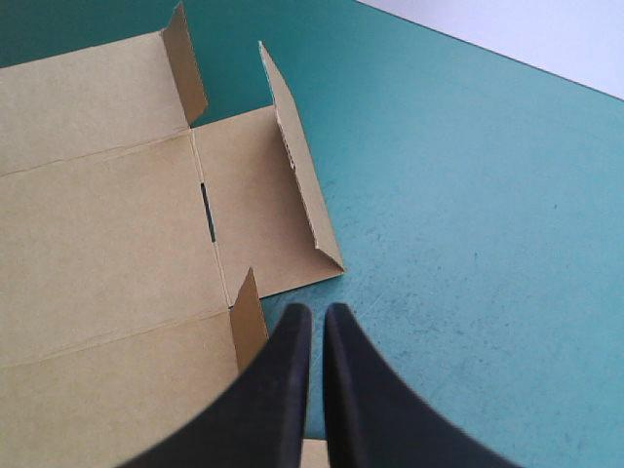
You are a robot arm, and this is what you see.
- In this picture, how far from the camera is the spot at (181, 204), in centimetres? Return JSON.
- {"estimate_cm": 44.8}
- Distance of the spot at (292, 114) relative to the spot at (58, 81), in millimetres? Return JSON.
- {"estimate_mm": 254}
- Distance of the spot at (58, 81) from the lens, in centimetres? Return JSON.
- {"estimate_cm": 50.0}
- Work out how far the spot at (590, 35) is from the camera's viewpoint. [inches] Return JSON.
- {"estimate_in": 20.0}
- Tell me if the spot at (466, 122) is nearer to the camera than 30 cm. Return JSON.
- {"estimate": false}
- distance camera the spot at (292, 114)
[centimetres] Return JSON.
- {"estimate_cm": 44.2}
